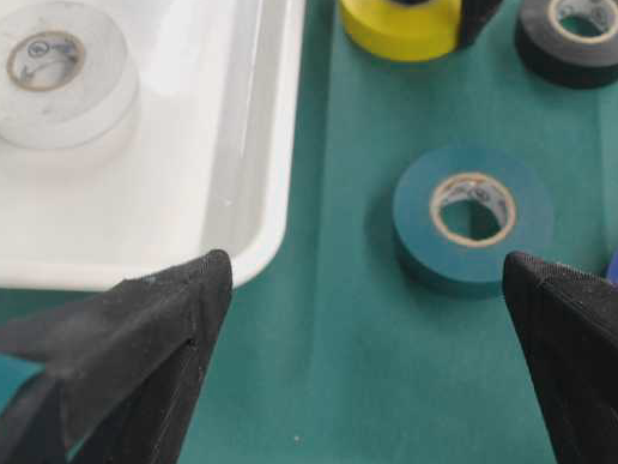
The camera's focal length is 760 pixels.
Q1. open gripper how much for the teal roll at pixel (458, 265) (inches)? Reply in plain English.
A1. Approximately 2.7 inches.

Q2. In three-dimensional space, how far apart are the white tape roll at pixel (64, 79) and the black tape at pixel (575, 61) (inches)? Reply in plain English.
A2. Somewhere around 9.8 inches.

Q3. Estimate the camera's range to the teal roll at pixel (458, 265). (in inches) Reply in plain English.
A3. 12.6 inches.

